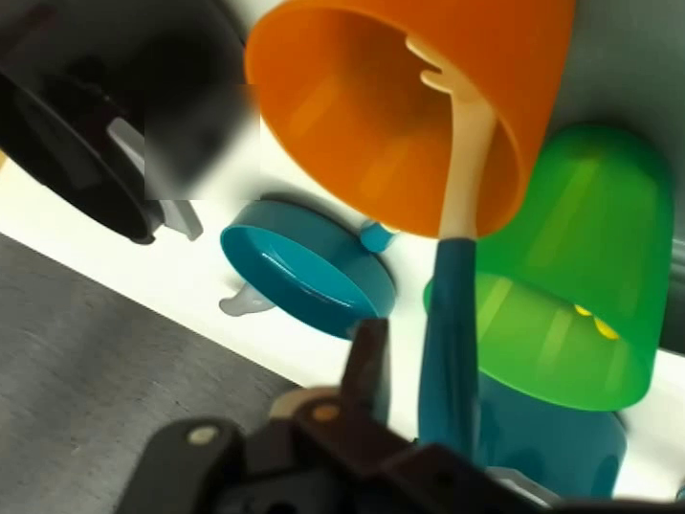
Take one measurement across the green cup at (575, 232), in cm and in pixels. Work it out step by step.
Physical span ≈ 9.9 cm
Edges: (558, 404), (586, 125)
Apparent span = √((586 − 558)² + (404 − 125)²) = 280 px
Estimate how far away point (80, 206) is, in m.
0.336
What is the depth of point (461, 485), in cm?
9.1
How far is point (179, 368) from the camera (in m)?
1.120
